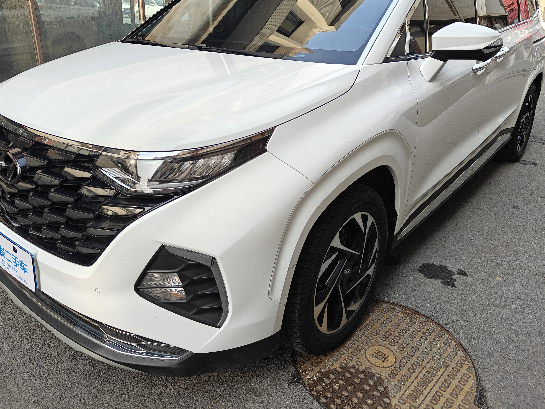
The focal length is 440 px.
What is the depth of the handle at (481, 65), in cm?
240.0
